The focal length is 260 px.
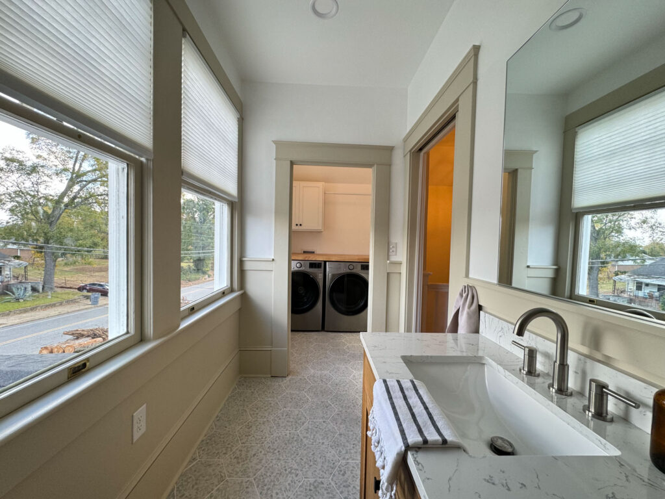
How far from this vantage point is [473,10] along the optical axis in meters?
1.34

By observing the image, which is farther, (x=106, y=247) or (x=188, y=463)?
(x=188, y=463)

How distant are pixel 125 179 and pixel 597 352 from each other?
1661 millimetres

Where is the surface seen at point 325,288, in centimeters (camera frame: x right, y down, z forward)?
(-10, 55, 371)

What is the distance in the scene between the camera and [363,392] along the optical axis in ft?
3.98

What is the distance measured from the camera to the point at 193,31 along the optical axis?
1.44m

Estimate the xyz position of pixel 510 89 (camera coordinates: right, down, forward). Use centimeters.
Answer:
(71, -64, 106)

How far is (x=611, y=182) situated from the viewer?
26.1 inches

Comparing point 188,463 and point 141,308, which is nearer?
point 141,308

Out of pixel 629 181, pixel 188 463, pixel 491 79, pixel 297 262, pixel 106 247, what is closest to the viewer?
pixel 629 181

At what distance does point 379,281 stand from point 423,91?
1.57 metres

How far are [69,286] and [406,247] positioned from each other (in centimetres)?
209

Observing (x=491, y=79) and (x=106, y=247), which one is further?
(x=491, y=79)

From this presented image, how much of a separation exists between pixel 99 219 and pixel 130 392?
2.13 feet

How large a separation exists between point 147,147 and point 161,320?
756 mm

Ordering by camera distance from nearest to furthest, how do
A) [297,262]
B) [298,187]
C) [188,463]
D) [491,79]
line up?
[491,79] → [188,463] → [297,262] → [298,187]

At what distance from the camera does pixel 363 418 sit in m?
1.16

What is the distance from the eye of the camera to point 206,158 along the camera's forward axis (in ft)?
5.52

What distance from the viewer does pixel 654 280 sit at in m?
0.57

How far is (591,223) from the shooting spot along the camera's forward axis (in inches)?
28.0

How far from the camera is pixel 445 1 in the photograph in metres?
1.51

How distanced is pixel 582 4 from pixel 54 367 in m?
1.88

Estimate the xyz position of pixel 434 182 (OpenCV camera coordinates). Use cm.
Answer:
(141, -93, 365)
